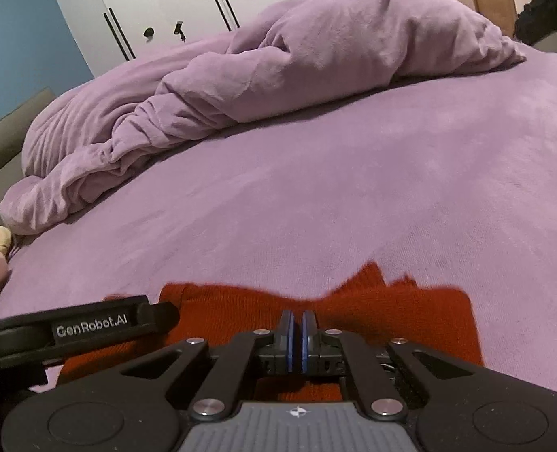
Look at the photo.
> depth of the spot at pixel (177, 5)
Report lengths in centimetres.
152.5
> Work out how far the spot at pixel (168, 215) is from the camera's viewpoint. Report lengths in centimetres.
33.9
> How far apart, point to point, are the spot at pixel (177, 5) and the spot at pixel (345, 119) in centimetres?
195.6
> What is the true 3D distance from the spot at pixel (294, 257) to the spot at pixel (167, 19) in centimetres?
215.0
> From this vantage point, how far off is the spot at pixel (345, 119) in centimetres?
34.0
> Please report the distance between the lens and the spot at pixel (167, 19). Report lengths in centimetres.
159.2
